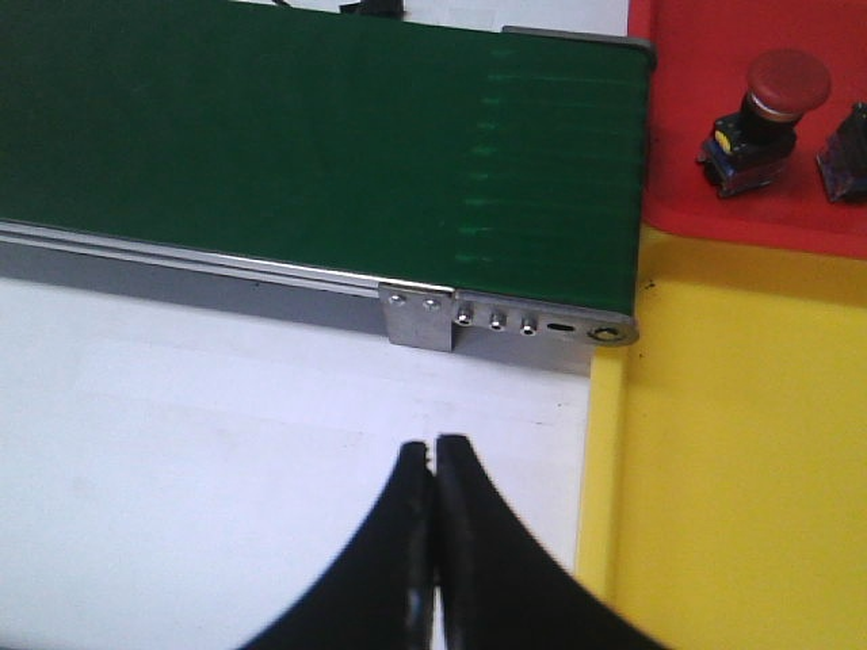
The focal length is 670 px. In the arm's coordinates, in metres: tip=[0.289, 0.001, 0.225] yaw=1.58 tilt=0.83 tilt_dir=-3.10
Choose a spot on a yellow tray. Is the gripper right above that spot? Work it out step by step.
Yellow tray: pixel (733, 461)
Spot straight below the gripper: (464, 589)
Error right in the image ~ 0.130 m
Error up in the image ~ 0.054 m
Image right, in the arm's axes = (cos(yaw), sin(yaw)) = (cos(1.58), sin(1.58)) = (-0.009, 1.000)
Image up, in the arm's axes = (-sin(yaw), cos(yaw)) = (-1.000, -0.009)
Move = error right * image right + error up * image up = 0.130 * (-0.009, 1.000) + 0.054 * (-1.000, -0.009) = (-0.055, 0.130) m
Target = tip + move = (0.289, 0.001) + (-0.055, 0.130) = (0.234, 0.131) m
Length of the move = sqrt((-0.055)**2 + 0.130**2) = 0.141 m
Lined up (within 0.02 m)? 0.141 >= 0.02, so no
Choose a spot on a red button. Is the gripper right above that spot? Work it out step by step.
Red button: pixel (766, 114)
Spot straight below the gripper: (464, 589)
Error right in the image ~ 0.152 m
Error up in the image ~ 0.200 m
Image right, in the arm's axes = (cos(yaw), sin(yaw)) = (cos(1.58), sin(1.58)) = (-0.009, 1.000)
Image up, in the arm's axes = (-sin(yaw), cos(yaw)) = (-1.000, -0.009)
Move = error right * image right + error up * image up = 0.152 * (-0.009, 1.000) + 0.200 * (-1.000, -0.009) = (-0.201, 0.150) m
Target = tip + move = (0.289, 0.001) + (-0.201, 0.150) = (0.088, 0.151) m
Length of the move = sqrt((-0.201)**2 + 0.150**2) = 0.251 m
Lined up (within 0.02 m)? 0.251 >= 0.02, so no
